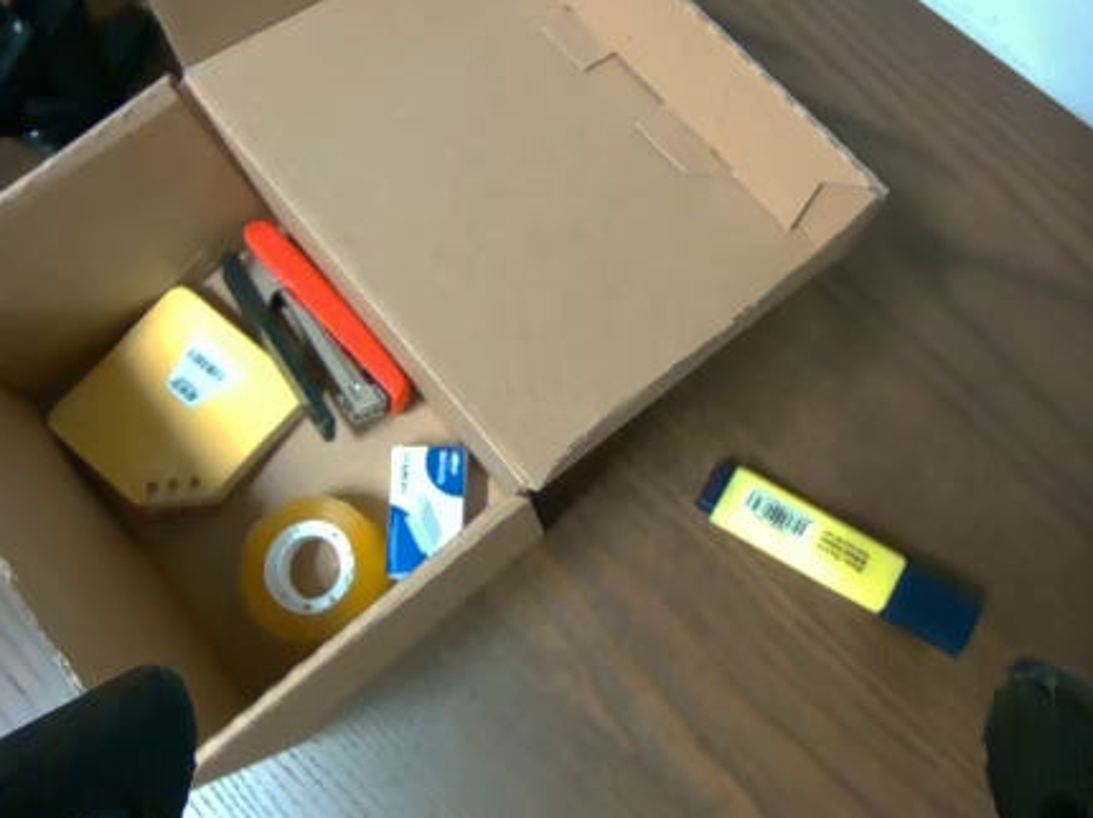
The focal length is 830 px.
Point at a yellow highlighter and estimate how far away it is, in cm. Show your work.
Position in the image: (748, 506)
Edges: (708, 484), (973, 630)
Apparent size = √((973 - 708)² + (630 - 484)²) = 303 px
Actual size ≈ 11.4 cm
Depth = focal length × actual size / apparent size = 830 × 11.4 / 303 = 31.2 cm
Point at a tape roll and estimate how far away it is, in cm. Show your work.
Position in the image: (313, 522)
Edges: (256, 622), (362, 516)
Apparent size = √((362 - 256)² + (622 - 516)²) = 150 px
Actual size ≈ 5.6 cm
Depth = focal length × actual size / apparent size = 830 × 5.6 / 150 = 31.0 cm
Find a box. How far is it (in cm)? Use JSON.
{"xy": [563, 191], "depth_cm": 27.9}
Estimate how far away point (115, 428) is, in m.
0.34
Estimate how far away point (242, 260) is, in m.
0.36
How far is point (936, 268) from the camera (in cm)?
36.7
